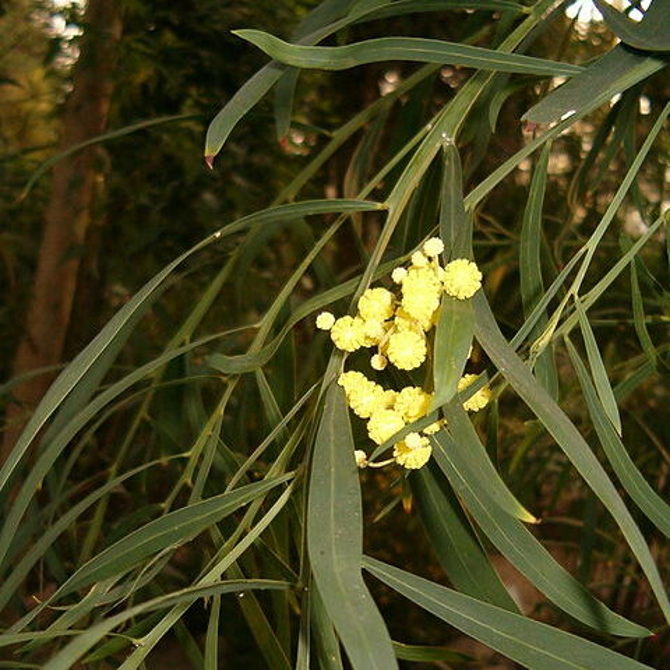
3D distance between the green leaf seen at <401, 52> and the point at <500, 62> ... 2.8 centimeters
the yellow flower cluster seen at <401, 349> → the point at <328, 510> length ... 4.5 centimeters
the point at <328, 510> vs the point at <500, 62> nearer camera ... the point at <328, 510>
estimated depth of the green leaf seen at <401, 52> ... 45.4 centimeters
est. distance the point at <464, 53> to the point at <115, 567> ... 16.9 centimeters
